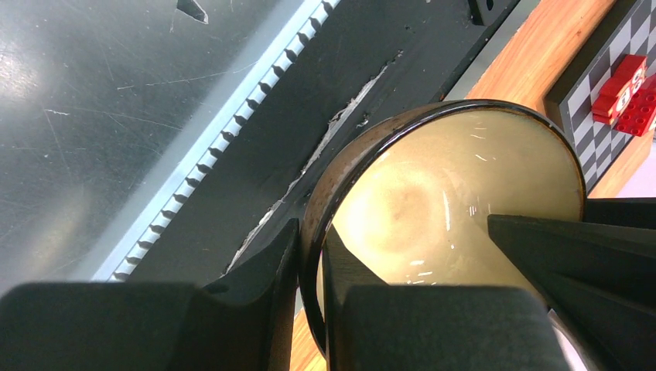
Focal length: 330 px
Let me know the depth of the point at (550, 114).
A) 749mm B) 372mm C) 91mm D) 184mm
B
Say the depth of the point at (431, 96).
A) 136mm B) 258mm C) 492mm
B
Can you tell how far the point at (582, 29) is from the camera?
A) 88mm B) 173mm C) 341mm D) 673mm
C
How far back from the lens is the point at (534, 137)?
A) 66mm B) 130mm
B
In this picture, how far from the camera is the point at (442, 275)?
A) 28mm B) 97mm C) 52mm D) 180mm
D
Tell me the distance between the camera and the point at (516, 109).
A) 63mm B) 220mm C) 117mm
C
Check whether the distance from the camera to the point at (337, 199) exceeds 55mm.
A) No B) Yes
B
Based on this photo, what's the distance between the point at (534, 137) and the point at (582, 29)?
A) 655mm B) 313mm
B
